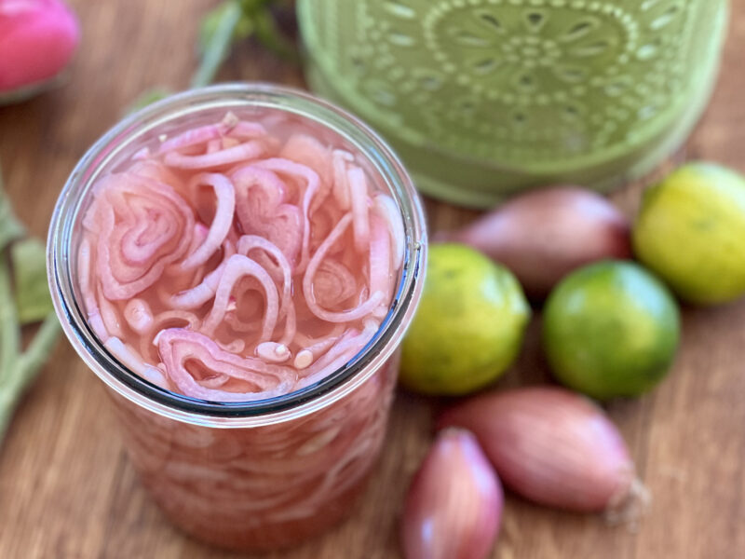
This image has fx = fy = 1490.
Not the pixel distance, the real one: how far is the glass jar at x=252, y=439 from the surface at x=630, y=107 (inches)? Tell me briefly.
I get 7.5 inches.
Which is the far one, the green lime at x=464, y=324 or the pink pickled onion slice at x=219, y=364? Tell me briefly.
The green lime, I'd say.
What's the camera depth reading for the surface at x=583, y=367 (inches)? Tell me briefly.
19.7 inches or so.
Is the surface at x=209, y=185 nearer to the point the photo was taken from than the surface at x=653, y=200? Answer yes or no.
yes
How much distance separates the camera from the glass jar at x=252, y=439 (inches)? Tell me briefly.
Roughly 16.8 inches from the viewpoint.
